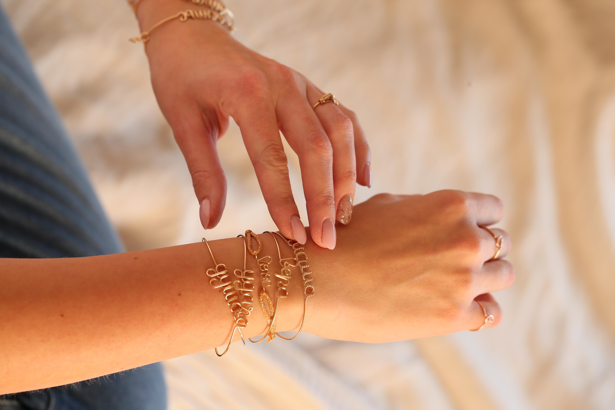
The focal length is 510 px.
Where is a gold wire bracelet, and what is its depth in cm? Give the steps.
Pixel: (228, 295)
Endpoints: (206, 239), (244, 343)
Size in the image = sqrt((244 - 206)^2 + (343 - 239)^2) = 111 px
True size ≈ 5.8 cm
Distance from the camera = focal length * true size / size in the image = 510 * 5.8 / 111 = 26.6 cm
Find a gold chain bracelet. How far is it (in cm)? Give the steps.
Pixel: (304, 276)
Endpoints: (297, 243), (300, 332)
Size in the image = sqrt((300 - 297)^2 + (332 - 243)^2) = 89 px
True size ≈ 5.0 cm
Distance from the camera = focal length * true size / size in the image = 510 * 5.0 / 89 = 28.7 cm
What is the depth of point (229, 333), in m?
0.27
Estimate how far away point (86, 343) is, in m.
0.24
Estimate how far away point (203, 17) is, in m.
0.35
